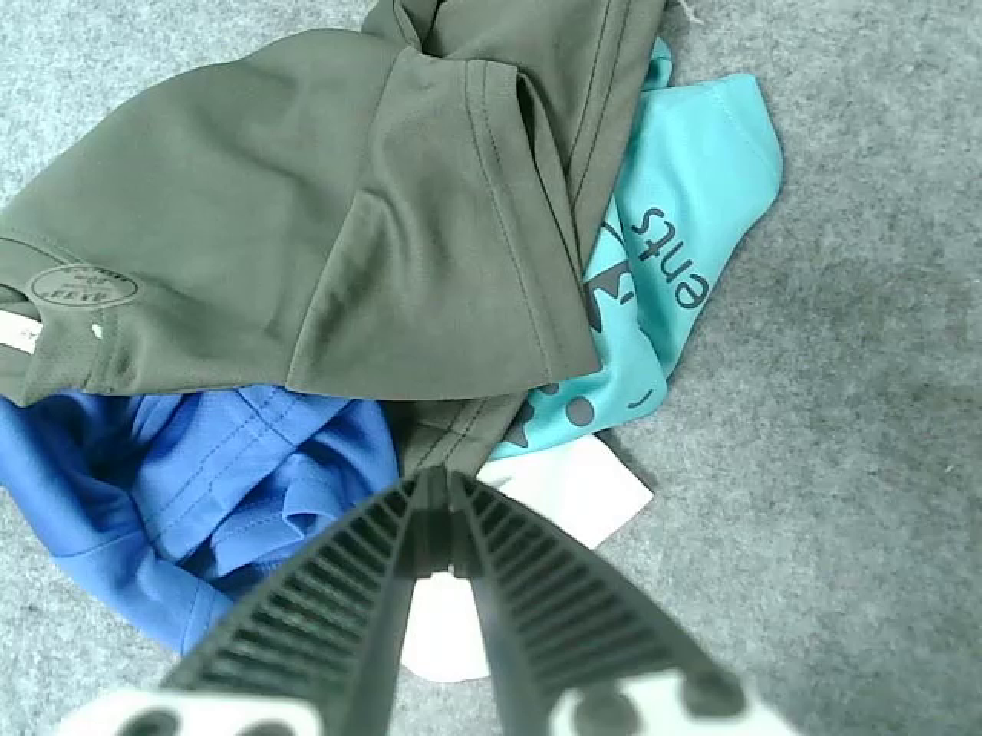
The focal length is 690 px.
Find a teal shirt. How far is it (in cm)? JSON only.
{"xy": [677, 259], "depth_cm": 26.0}
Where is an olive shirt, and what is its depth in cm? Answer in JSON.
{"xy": [307, 232], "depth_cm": 24.4}
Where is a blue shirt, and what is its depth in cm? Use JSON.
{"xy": [184, 477], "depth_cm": 22.8}
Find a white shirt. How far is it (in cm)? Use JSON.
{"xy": [568, 492], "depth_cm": 25.9}
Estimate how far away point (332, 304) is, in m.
0.229
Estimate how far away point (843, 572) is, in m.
0.259
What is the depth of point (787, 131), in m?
0.271
